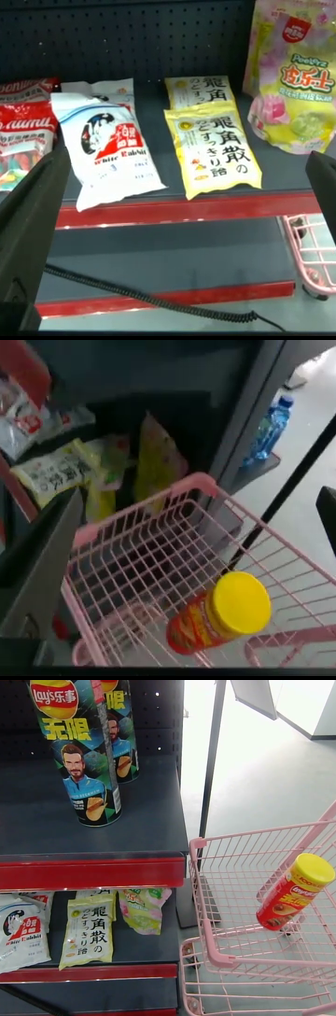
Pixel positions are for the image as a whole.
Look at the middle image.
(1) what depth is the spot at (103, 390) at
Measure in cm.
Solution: 32.8
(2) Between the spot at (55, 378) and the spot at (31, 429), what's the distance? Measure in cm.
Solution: 50.7
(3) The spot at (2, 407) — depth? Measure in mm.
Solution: 816
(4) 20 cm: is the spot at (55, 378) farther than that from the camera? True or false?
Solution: True
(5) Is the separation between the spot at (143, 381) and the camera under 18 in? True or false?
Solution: True
